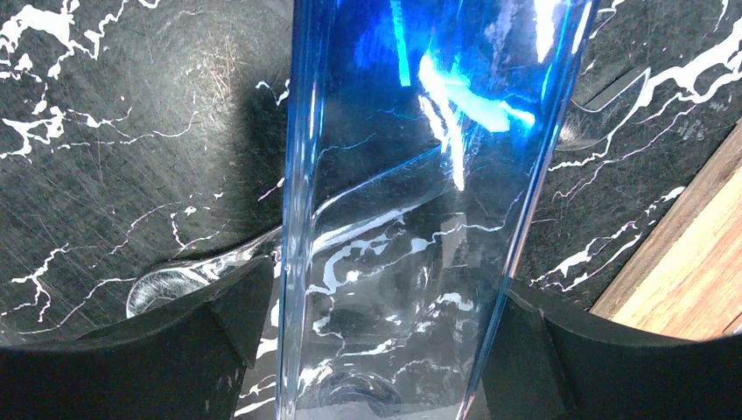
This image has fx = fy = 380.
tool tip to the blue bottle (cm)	8.8
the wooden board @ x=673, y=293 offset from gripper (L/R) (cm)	right by 14.5
